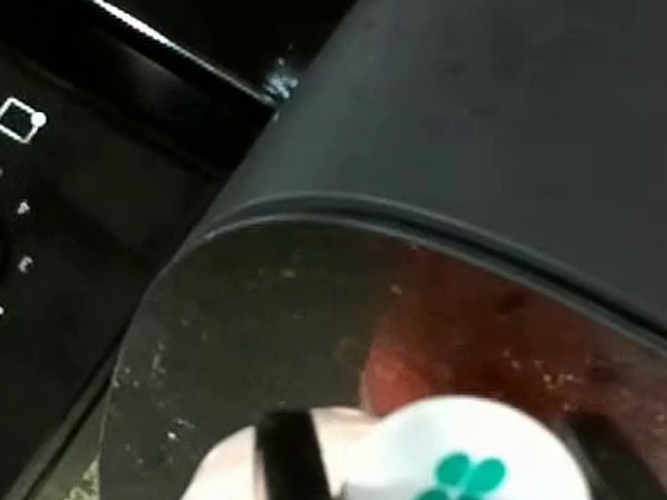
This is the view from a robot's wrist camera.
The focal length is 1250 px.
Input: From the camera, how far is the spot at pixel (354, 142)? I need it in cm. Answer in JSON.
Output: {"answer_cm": 29.7}
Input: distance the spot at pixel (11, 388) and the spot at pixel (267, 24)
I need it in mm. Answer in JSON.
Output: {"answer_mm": 191}
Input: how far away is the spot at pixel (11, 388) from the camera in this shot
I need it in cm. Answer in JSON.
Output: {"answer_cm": 36.2}
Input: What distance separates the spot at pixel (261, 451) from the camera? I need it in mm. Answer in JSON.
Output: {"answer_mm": 153}
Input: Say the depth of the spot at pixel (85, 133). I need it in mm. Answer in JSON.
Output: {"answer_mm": 399}
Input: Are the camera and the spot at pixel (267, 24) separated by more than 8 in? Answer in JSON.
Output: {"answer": true}
